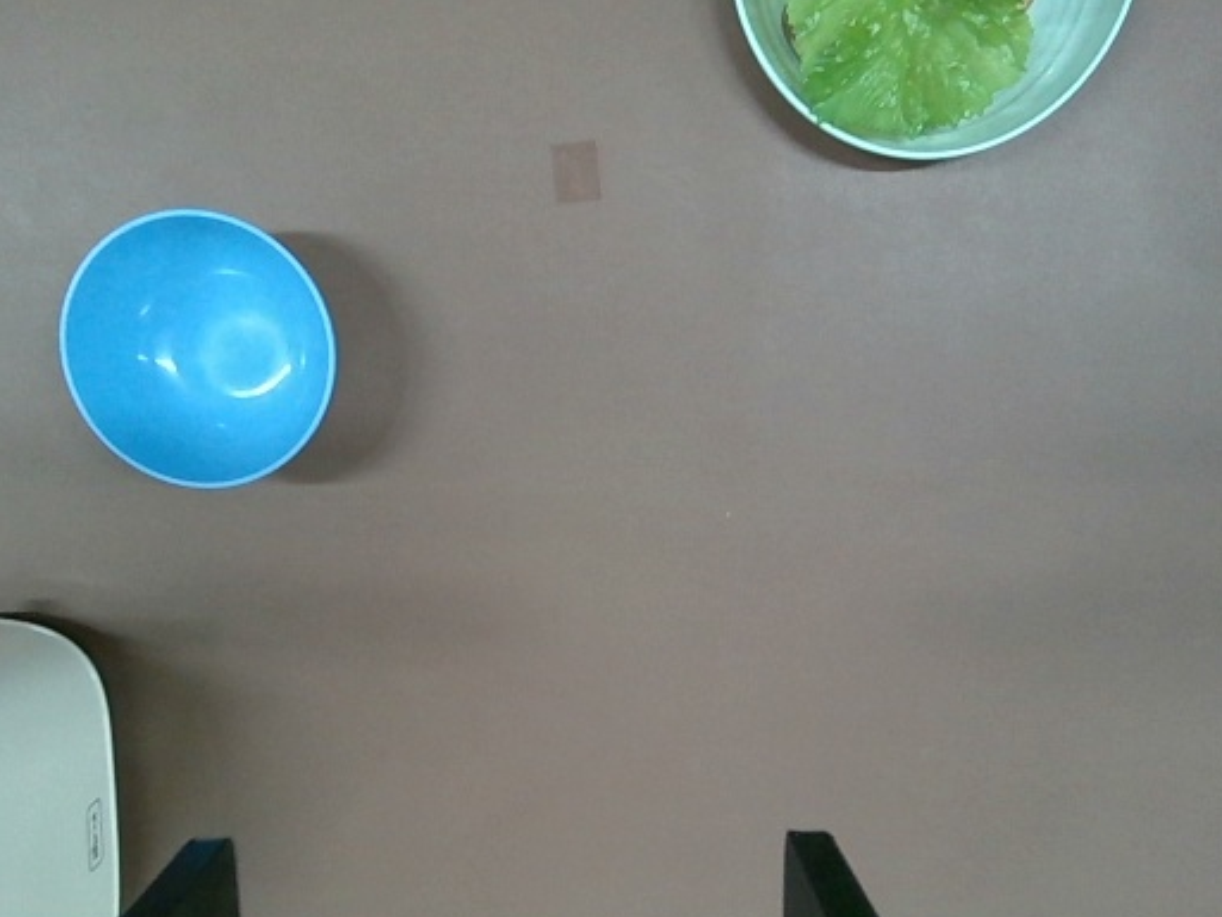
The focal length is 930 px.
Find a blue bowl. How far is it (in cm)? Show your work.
Position in the image: (194, 327)
Endpoints: (197, 210), (197, 487)
Apparent span = 487 − 210 = 277 px
Physical span ≈ 13.4 cm
Distance from the camera = focal length × physical span ÷ apparent span = 930 × 13.4 ÷ 277 = 45.0 cm
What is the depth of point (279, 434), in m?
0.477
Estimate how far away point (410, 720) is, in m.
0.548
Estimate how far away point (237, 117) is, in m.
0.479
